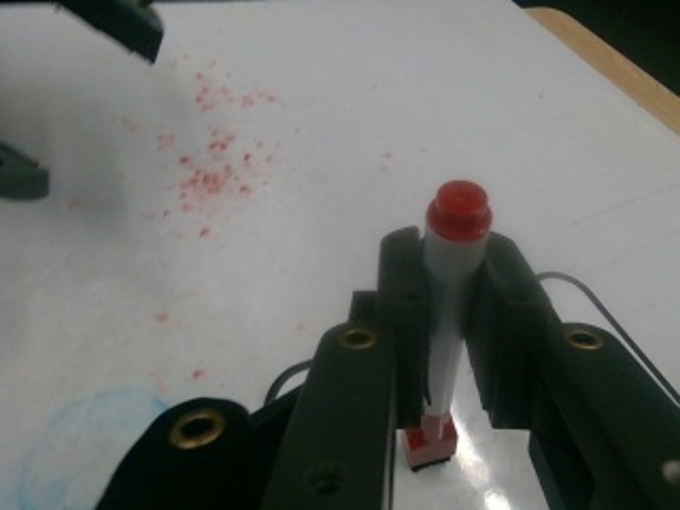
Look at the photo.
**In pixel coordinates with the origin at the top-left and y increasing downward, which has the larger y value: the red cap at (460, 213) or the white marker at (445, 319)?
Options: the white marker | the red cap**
the white marker

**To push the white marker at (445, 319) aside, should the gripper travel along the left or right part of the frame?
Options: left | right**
right

